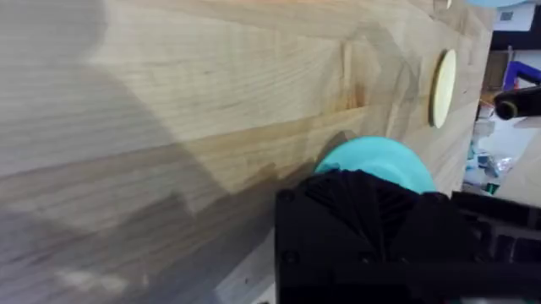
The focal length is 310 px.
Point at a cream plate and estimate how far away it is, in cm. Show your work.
Location: (442, 87)
Endpoints: (436, 126), (450, 50)
Span in the image = √((450 − 436)² + (126 − 50)²) = 77 px
Actual span ≈ 11.0 cm
Depth = focal length × actual span / span in the image = 310 × 11.0 / 77 = 44.3 cm
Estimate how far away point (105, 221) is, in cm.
10.0
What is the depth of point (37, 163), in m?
0.082
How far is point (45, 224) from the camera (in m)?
0.086
